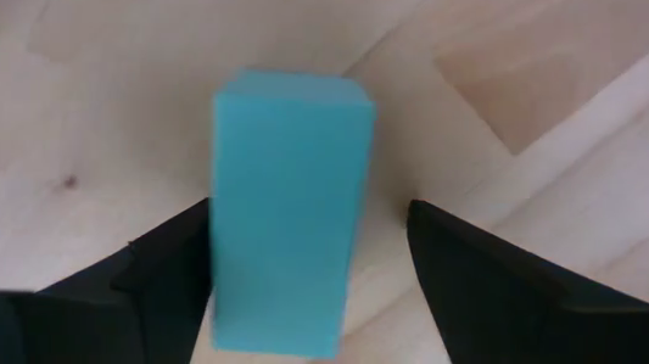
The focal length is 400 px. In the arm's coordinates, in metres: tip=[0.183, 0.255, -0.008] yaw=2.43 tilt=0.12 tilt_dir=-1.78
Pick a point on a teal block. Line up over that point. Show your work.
Teal block: at (289, 212)
Spot straight below the gripper: (316, 217)
Gap right in the picture: about -0.006 m
Gap up in the picture: about 0.013 m
Picture right, in the arm's axes = (cos(yaw), sin(yaw)) = (cos(2.43), sin(2.43)) = (-0.757, 0.653)
Picture up, in the arm's axes = (-sin(yaw), cos(yaw)) = (-0.653, -0.757)
Move = gap right * picture right + gap up * picture up = -0.006 * (-0.757, 0.653) + 0.013 * (-0.653, -0.757) = (-0.004, -0.014) m
Goal = tip + move = (0.183, 0.255) + (-0.004, -0.014) = (0.179, 0.241) m
Length of the move = sqrt((-0.004)^2 + (-0.014)^2) = 0.015 m
Already lined up (within 0.02 m)? 0.015 < 0.02, so yes
